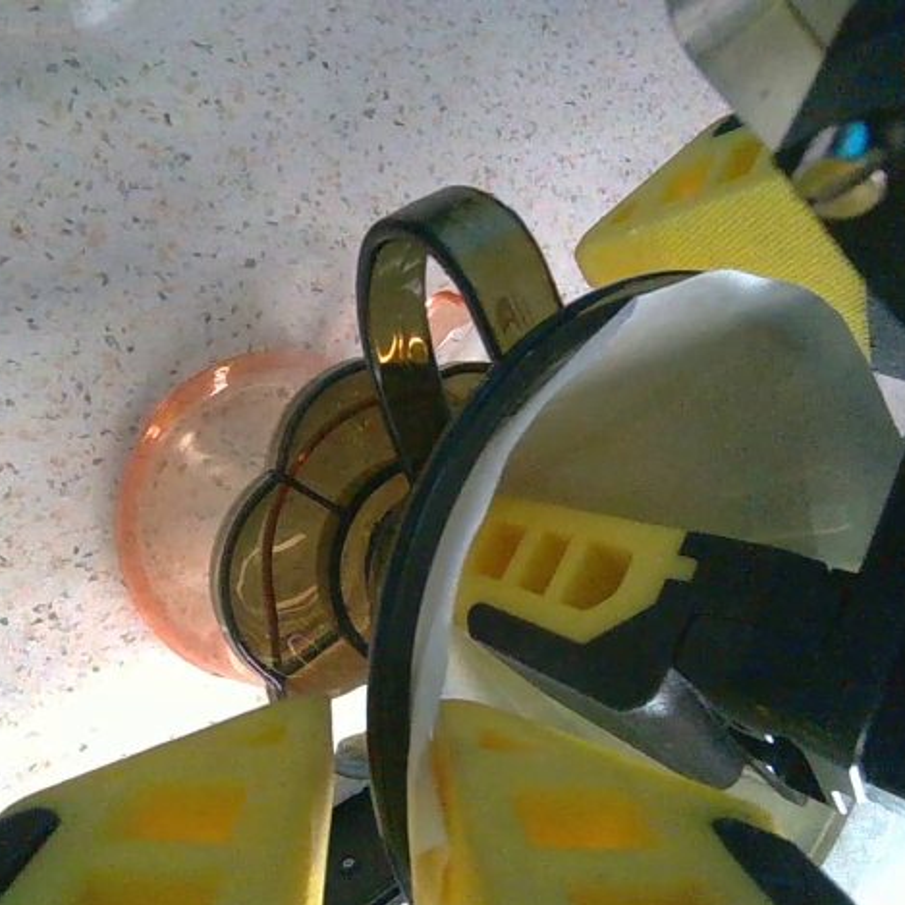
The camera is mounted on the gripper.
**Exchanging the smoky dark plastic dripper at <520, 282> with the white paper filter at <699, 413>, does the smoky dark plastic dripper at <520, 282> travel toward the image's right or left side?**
Right

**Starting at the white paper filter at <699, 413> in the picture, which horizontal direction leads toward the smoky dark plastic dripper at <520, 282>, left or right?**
Left

